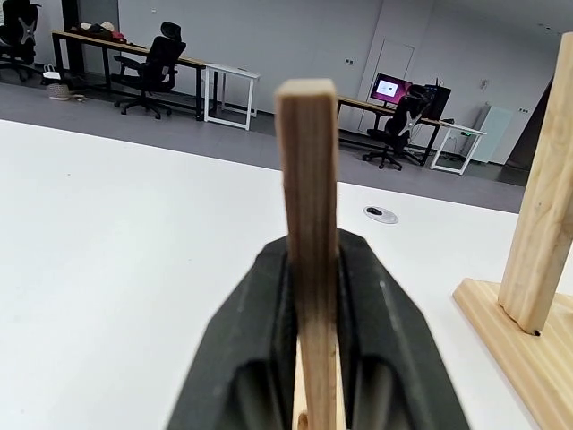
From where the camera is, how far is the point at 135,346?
7.36 inches

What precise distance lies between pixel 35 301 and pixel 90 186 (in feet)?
0.664

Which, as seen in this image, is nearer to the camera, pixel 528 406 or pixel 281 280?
pixel 281 280

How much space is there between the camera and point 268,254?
78 millimetres

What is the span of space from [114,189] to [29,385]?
0.266 m

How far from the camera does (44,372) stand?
16.0 centimetres

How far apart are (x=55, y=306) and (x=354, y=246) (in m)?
0.235

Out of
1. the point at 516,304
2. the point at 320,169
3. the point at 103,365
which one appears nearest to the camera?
the point at 320,169

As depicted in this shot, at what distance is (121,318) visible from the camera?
0.203 meters

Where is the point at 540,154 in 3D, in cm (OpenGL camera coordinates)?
(18.5, 5.7, -20.8)

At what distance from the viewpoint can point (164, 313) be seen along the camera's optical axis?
215mm

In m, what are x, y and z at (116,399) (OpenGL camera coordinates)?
(-0.107, -0.100, -0.158)

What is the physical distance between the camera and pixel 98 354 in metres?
0.177

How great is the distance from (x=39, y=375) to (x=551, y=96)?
0.389m

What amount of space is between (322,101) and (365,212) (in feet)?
1.378

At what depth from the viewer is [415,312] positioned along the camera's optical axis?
0.060 m

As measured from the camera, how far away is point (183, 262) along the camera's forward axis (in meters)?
0.269

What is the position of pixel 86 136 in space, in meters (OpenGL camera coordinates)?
(-0.374, 0.161, -0.473)

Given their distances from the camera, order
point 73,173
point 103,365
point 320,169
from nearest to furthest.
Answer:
point 320,169, point 103,365, point 73,173

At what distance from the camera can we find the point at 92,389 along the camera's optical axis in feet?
0.523

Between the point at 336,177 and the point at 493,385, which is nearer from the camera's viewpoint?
the point at 336,177

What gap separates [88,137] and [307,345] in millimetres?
570

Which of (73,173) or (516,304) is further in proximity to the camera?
(73,173)
